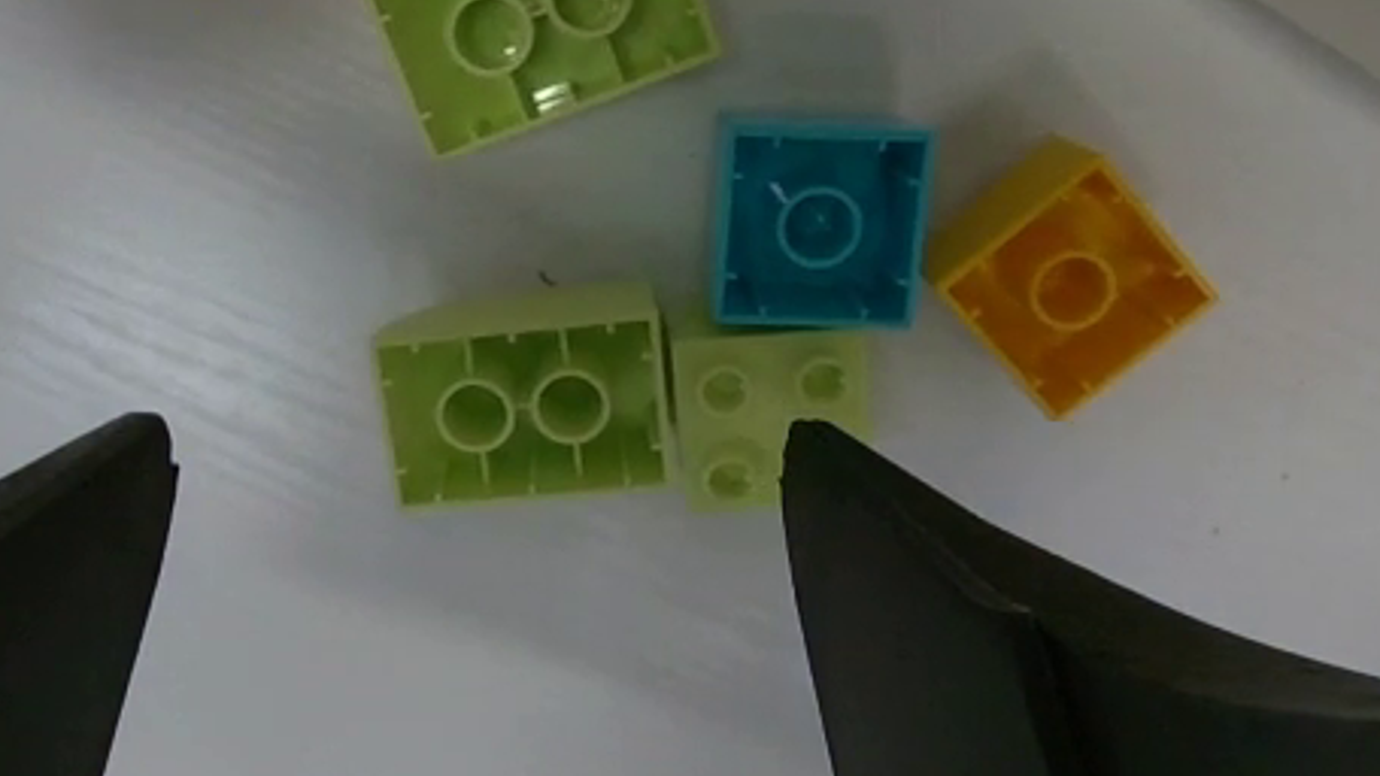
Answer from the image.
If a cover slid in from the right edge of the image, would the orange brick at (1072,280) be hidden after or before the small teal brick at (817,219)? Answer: before
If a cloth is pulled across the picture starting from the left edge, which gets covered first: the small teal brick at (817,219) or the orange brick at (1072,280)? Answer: the small teal brick
